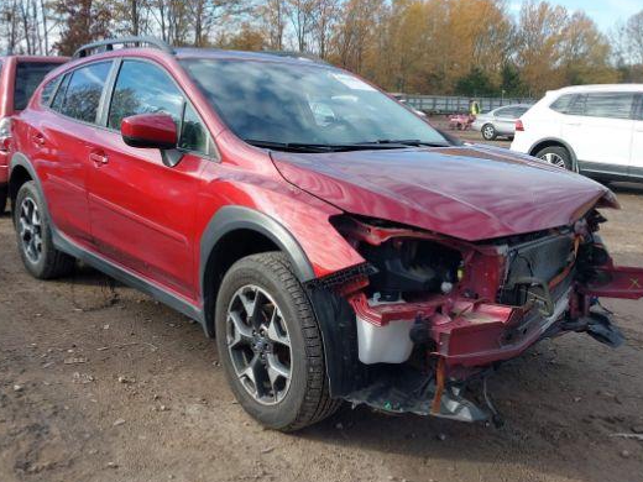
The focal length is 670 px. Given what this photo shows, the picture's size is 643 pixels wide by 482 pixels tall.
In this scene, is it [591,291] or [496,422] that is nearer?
[496,422]

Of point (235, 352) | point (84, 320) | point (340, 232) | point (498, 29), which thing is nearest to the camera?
point (340, 232)

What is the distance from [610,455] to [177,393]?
2.14 metres

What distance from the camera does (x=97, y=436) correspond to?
10.2 ft

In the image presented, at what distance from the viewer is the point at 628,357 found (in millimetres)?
4221

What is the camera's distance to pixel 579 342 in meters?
4.46

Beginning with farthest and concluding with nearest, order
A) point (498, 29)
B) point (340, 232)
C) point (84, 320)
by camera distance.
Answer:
point (498, 29) → point (84, 320) → point (340, 232)

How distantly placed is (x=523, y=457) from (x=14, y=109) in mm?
6640

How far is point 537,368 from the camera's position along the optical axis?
398 cm

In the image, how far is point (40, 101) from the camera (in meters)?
5.46

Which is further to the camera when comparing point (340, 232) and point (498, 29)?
point (498, 29)

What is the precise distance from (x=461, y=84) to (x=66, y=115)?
213 feet

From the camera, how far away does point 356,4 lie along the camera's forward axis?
53.2m

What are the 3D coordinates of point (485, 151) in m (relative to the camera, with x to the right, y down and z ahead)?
(1.04, -0.57, 4.27)

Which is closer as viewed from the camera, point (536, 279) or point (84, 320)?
point (536, 279)

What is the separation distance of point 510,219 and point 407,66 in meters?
63.5

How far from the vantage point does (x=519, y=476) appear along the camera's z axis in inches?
114

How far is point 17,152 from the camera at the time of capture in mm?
5419

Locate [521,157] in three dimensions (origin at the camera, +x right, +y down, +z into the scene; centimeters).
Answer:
(123, -52, 416)

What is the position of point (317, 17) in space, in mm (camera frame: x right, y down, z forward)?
(-324, -16780, 50750)

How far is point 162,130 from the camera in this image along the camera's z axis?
3.42 m

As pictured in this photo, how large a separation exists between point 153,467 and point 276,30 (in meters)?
50.1

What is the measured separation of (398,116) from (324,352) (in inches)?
85.8
